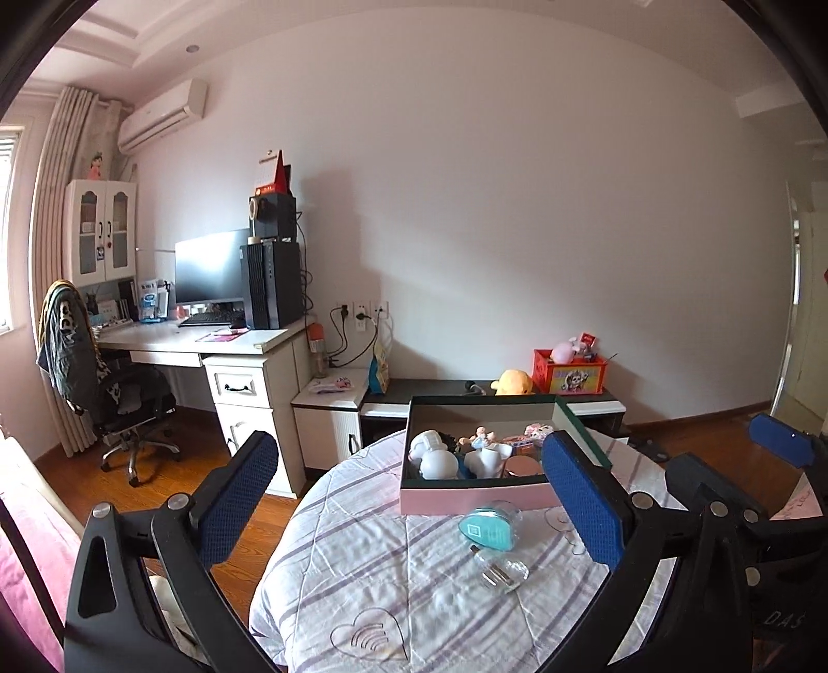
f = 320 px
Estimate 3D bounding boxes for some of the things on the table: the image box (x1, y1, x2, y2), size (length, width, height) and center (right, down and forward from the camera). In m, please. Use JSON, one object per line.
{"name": "teal container", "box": [459, 501, 522, 551], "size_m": [0.064, 0.061, 0.043], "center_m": [0.085, 0.204, 0.305]}

